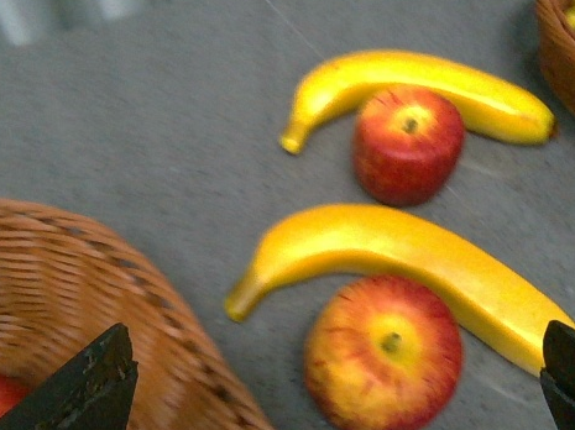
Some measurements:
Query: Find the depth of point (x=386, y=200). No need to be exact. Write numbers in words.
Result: Three hundred fifteen millimetres.
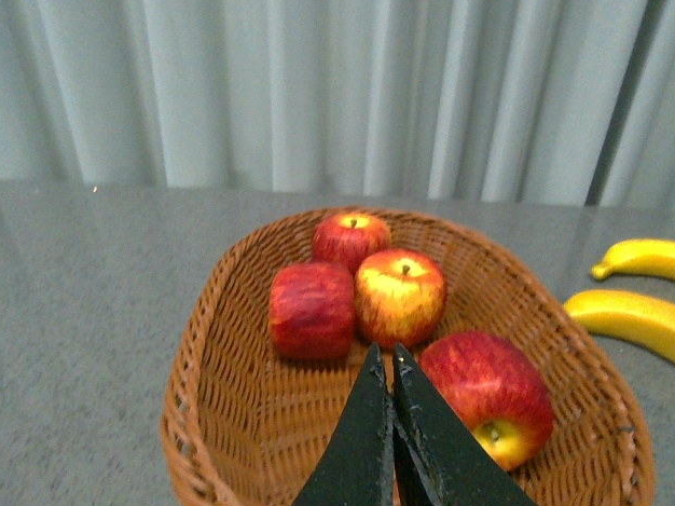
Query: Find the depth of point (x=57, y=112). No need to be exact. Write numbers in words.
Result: Six hundred seventy-three millimetres.
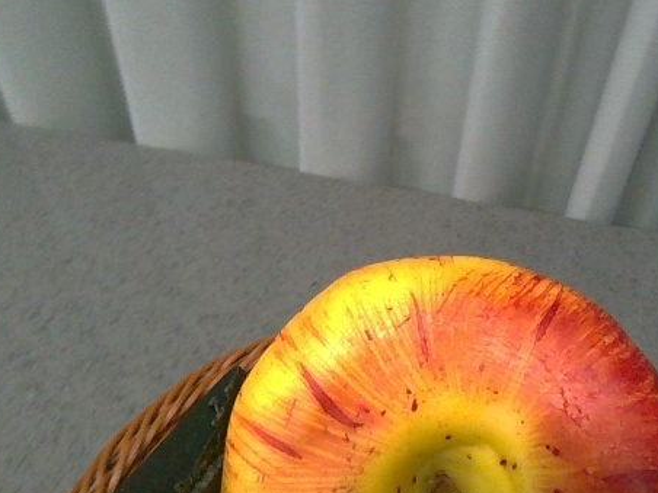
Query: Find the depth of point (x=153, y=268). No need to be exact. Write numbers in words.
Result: Four hundred forty millimetres.
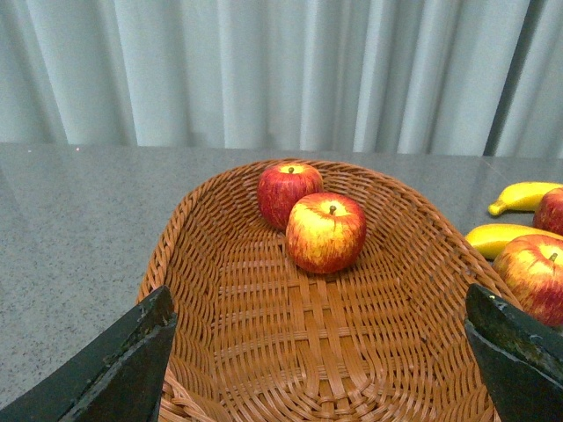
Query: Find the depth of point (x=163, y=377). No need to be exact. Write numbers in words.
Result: Ninety-four millimetres.
